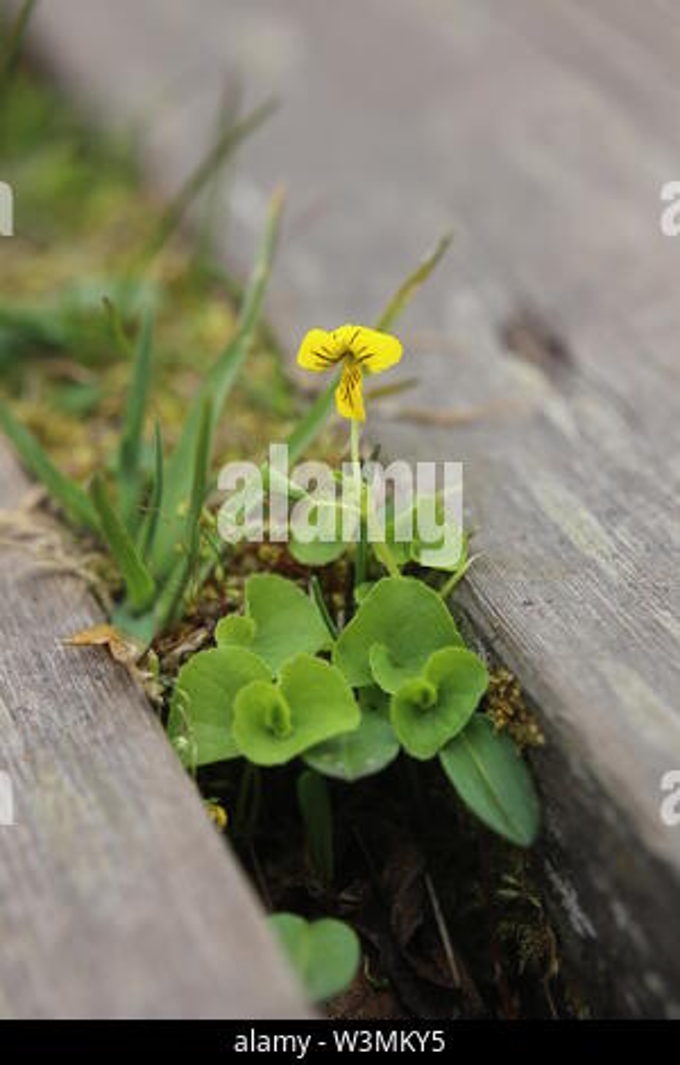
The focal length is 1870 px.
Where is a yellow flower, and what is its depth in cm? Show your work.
Position in the image: (352, 361)
Opposite edges: (300, 347), (393, 365)
Size in pixels = √((393 - 300)² + (365 - 347)²) = 95 px
Real size ≈ 1.6 cm
Distance from the camera = focal length · real size / size in pixels = 1870 · 1.6 / 95 = 31.5 cm
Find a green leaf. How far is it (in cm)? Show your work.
Position in the image: (216, 399)
Opposite edges: (153, 567), (279, 196)
Size in pixels = √((279 - 153)² + (567 - 196)²) = 392 px
Real size ≈ 7.7 cm
Distance from the camera = focal length · real size / size in pixels = 1870 · 7.7 / 392 = 36.7 cm
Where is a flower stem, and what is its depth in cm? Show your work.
Position in the image: (359, 501)
Opposite edges: (354, 420), (361, 583)
Size in pixels = √((361 - 354)² + (583 - 420)²) = 163 px
Real size ≈ 2.8 cm
Distance from the camera = focal length · real size / size in pixels = 1870 · 2.8 / 163 = 32.1 cm
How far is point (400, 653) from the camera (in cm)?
31.3
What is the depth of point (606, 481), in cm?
35.0
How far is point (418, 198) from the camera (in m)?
0.458
